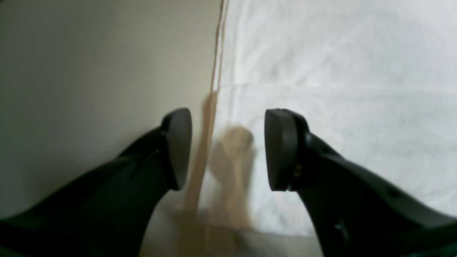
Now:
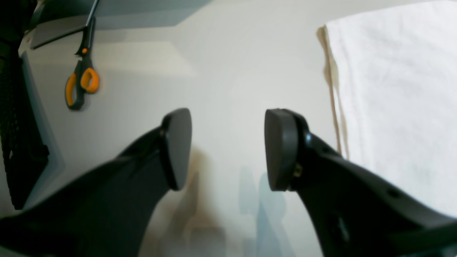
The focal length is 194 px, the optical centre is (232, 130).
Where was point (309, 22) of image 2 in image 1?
out of view
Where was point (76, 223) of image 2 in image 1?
on the gripper
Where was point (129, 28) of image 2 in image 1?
out of view
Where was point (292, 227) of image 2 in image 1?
[166, 70]
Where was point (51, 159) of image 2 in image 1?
out of view
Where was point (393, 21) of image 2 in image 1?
out of view
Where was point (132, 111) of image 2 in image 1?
out of view
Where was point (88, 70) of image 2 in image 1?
out of view
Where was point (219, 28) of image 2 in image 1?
out of view
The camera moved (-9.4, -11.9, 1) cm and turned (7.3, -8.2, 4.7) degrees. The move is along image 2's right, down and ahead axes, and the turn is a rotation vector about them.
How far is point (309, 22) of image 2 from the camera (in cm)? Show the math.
Match in image 1: out of view, so can't triangulate
Depth by eye: about 22.4 cm
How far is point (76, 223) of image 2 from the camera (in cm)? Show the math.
Match in image 1: it moves with the camera, so can't triangulate
Depth by eye: about 4.9 cm
